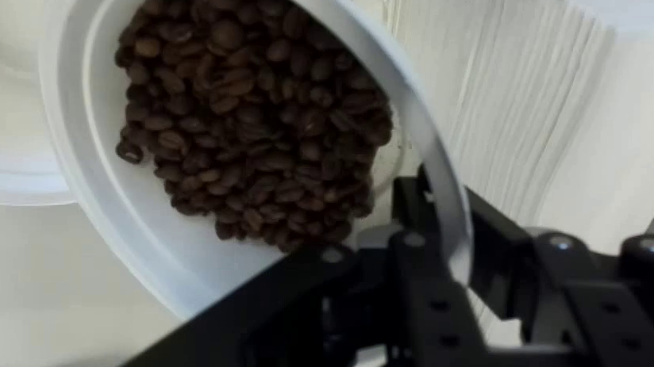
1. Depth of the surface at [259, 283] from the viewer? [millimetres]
112 mm
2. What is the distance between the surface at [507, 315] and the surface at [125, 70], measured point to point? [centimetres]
16.8 cm
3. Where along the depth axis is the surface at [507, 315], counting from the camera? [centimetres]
11.2 cm
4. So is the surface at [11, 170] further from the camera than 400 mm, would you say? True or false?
false
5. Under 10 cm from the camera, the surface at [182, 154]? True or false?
false
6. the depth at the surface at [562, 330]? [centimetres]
9.7 cm
